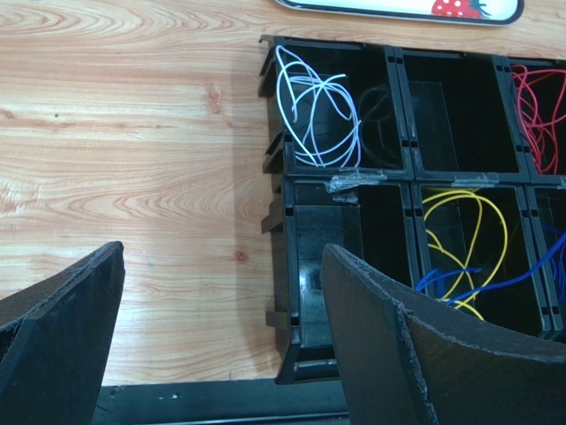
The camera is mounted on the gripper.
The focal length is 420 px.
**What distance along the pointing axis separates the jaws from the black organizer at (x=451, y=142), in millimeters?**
280 mm.

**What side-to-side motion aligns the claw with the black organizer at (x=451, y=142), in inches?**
Right 10.2 in.

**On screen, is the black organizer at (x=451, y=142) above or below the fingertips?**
Above.

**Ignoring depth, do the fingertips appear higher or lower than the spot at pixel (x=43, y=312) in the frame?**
Higher.

